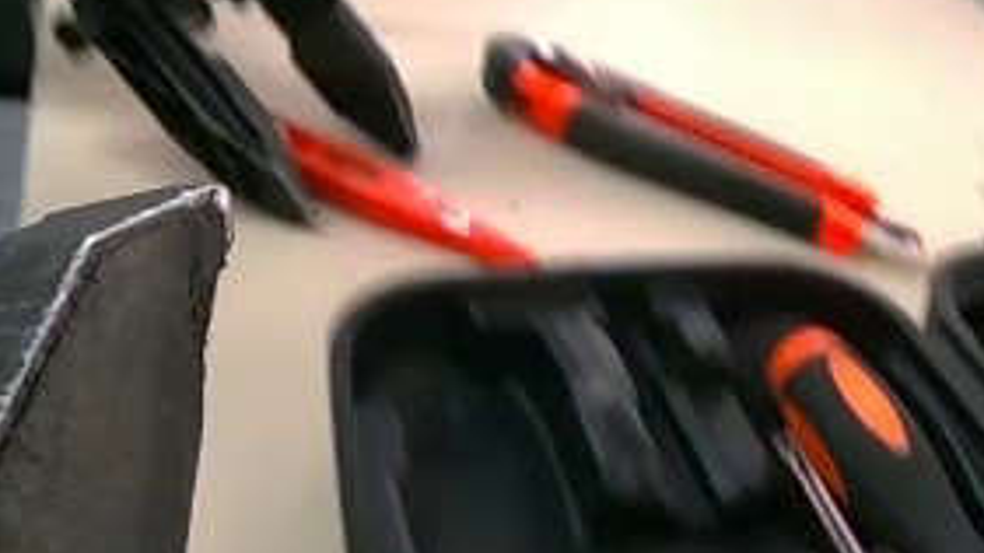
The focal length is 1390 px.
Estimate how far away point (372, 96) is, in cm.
40.7
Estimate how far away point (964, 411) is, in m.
0.306
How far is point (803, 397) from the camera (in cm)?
31.1
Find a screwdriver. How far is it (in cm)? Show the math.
Pixel: (842, 411)
Edges: (838, 498), (921, 440)
Span in the image = √((921 − 838)² + (498 − 440)²) = 101 px
True span ≈ 2.2 cm
Depth = focal length × true span ÷ span in the image = 1390 × 2.2 ÷ 101 = 30.3 cm
